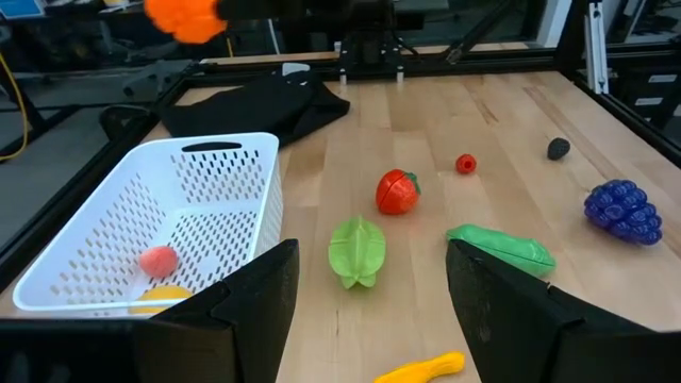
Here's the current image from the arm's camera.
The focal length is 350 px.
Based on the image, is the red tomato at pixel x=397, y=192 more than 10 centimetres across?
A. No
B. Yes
A.
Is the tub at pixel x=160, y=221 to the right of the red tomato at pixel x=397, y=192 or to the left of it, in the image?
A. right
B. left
B.
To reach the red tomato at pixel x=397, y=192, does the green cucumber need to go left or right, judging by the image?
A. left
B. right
A.
